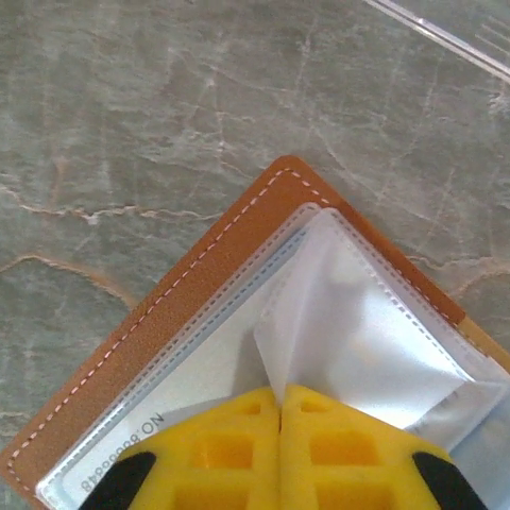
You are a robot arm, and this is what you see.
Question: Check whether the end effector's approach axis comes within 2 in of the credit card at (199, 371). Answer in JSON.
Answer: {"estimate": true}

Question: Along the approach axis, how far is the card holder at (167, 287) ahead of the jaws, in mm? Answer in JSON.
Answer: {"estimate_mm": 23}

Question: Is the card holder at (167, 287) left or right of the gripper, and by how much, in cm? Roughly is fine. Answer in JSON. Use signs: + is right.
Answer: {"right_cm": -3}

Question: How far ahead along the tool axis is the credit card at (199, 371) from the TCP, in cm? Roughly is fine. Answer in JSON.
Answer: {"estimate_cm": 1}

